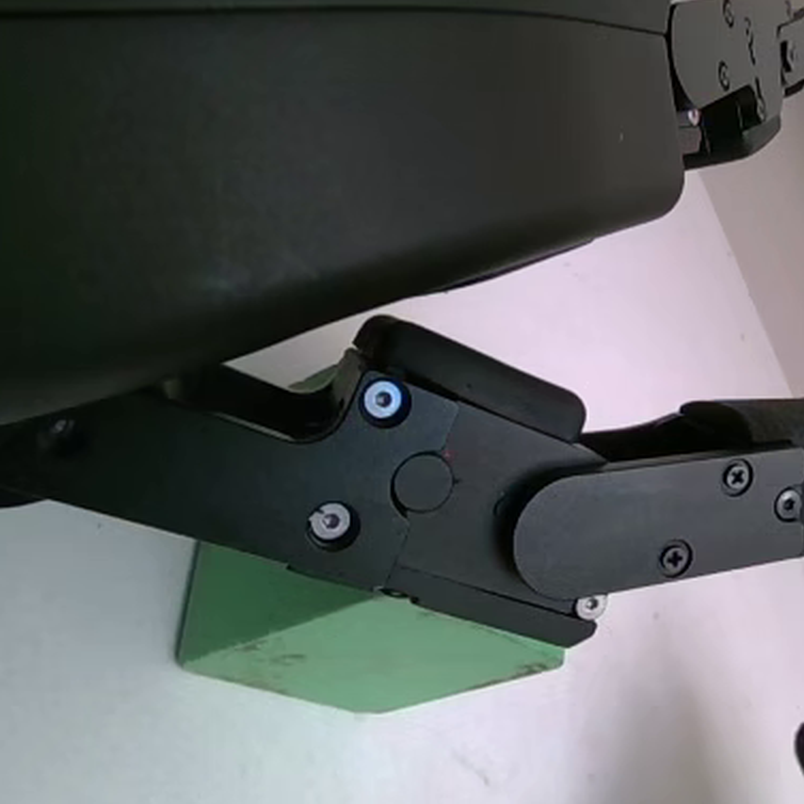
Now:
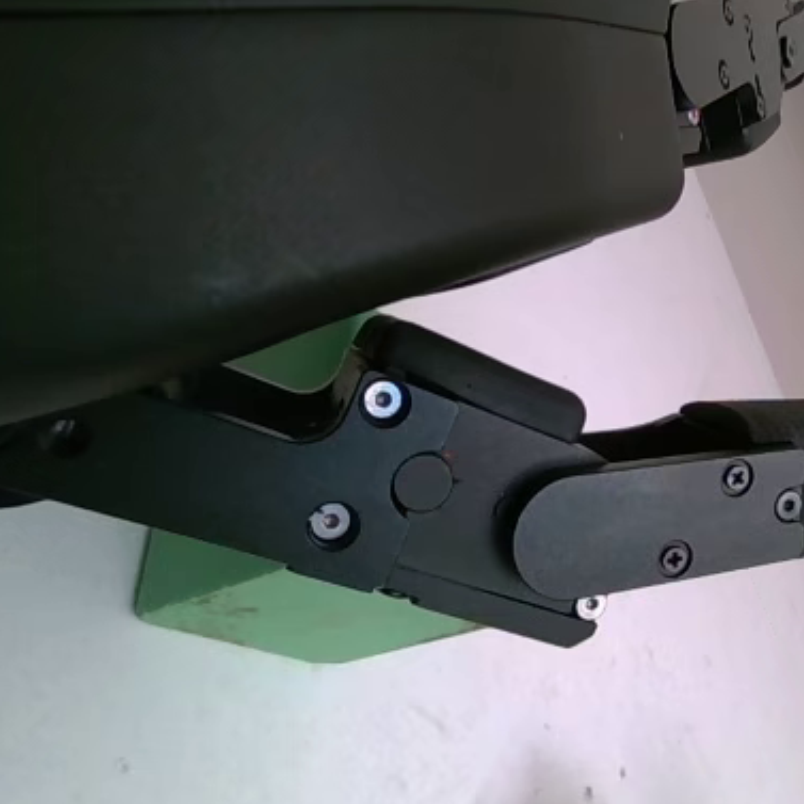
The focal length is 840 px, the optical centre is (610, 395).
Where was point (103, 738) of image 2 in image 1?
[144, 796]
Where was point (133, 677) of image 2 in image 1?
[174, 729]
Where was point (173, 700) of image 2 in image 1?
[215, 754]
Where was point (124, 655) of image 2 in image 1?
[165, 706]
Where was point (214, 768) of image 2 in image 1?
out of view
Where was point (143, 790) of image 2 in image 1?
out of view
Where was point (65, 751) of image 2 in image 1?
out of view
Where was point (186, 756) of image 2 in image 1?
out of view
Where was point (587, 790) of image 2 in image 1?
out of view
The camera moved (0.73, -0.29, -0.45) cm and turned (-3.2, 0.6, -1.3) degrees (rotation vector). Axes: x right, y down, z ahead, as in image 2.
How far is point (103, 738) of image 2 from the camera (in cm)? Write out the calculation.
In image 1: (144, 796)
Lens distortion: small
With the camera's turn undone = (144, 796) rotated by (3.2, -0.6, 1.3) degrees = (136, 732)
Parallax in x = 136 - 103 = 33 px
Pixels from centre = 136 - 610 = -474 px
Depth = (focal length × move right - pixels from centre × move ahead) / parallax = (840 × 0.73 - (-474) × (-0.45)) / 33 = (613.2 - 213.3) / 33 = 399.9 / 33 = 12.1 cm
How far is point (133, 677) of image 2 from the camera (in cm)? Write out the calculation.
In image 1: (174, 729)
Lens distortion: small
With the camera's turn undone = (174, 729) rotated by (3.2, -0.6, 1.3) degrees = (165, 668)
Parallax in x = 165 - 133 = 32 px
Pixels from centre = 165 - 610 = -445 px
Depth = (focal length × move right - pixels from centre × move ahead) / parallax = (840 × 0.73 - (-445) × (-0.45)) / 32 = (613.2 - 200.25) / 32 = 412.95 / 32 = 12.9 cm
